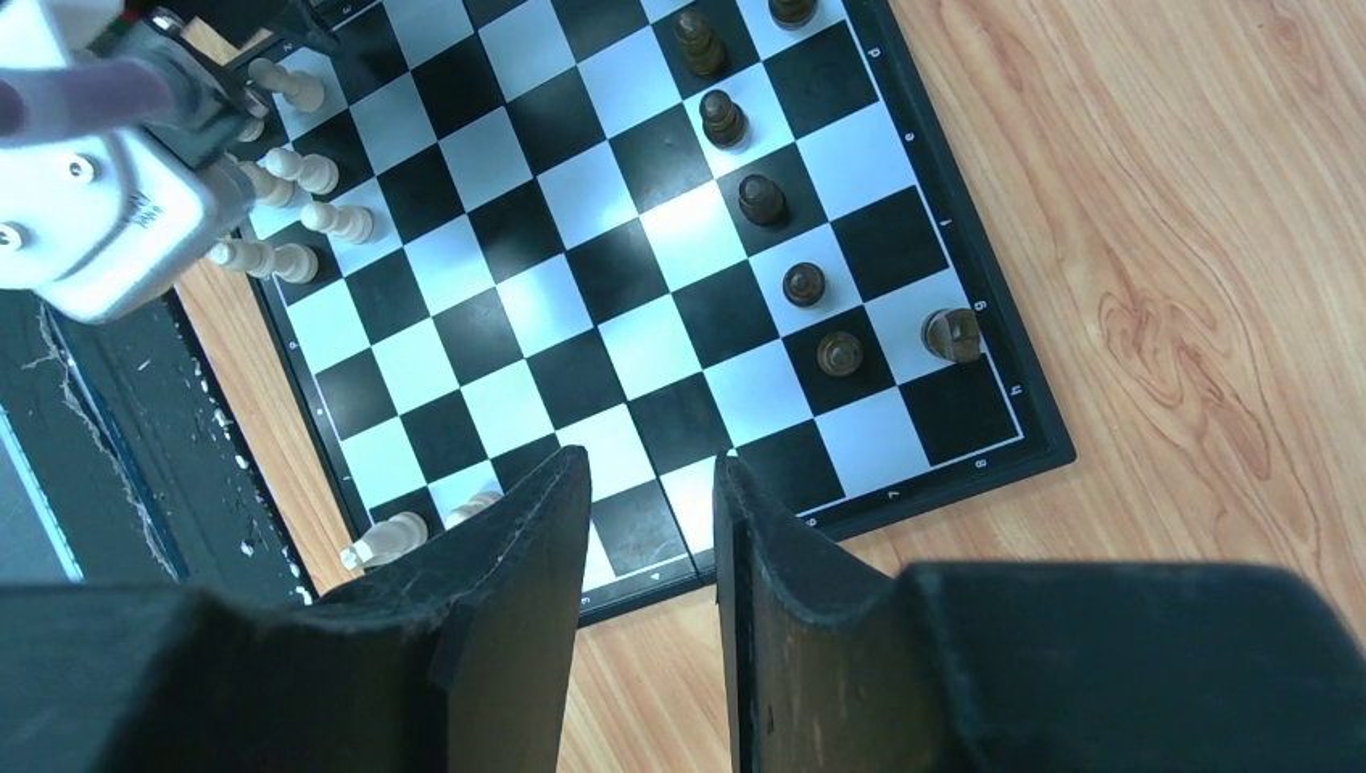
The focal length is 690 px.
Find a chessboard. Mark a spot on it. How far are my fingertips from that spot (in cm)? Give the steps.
Where the fingertips would meet: at (648, 466), depth ≈ 14.9 cm
Chessboard: at (556, 310), depth ≈ 27.2 cm
Ahead = object depth − fingertip depth = 27.2 − 14.9 = 12.3 cm
Right of the fingertips ≈ -4.1 cm
Down from the fingertips ≈ -4.6 cm
Distance = √(ahead² + right² + down²) = √(12.3² + (-4.1)² + (-4.6)²) = 13.8 cm
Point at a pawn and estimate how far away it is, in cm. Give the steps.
Location: (339, 221)
Edge pixels: (302, 219), (373, 227)
Apparent size = √((373 − 302)² + (227 − 219)²) = 71 px
Real size ≈ 2.7 cm
Distance = focal length × real size ÷ apparent size = 690 × 2.7 ÷ 71 = 26.2 cm
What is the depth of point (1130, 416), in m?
0.245
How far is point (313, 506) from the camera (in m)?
0.324
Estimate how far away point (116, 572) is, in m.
0.349
